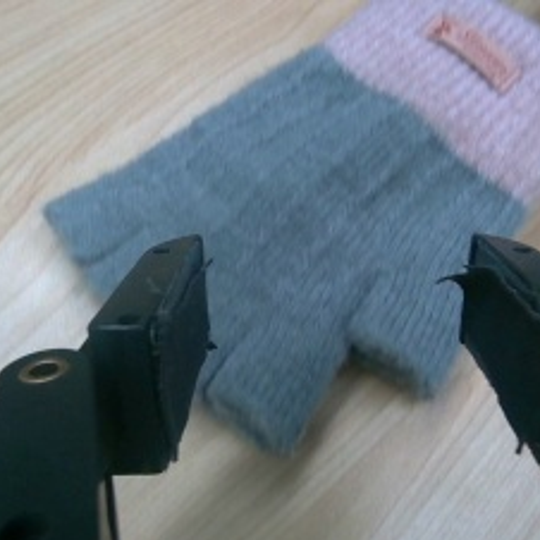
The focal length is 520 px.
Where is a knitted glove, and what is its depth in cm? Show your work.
Pixel: (335, 185)
Endpoints: (276, 73), (452, 357)
Span in pixels = √((452 − 276)² + (357 − 73)²) = 334 px
Physical span ≈ 10.1 cm
Distance from the camera = focal length × physical span / span in pixels = 520 × 10.1 / 334 = 15.7 cm
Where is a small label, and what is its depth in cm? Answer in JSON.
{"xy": [450, 29], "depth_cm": 15.6}
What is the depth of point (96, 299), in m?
0.151
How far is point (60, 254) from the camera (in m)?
0.156
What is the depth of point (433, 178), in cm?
15.2
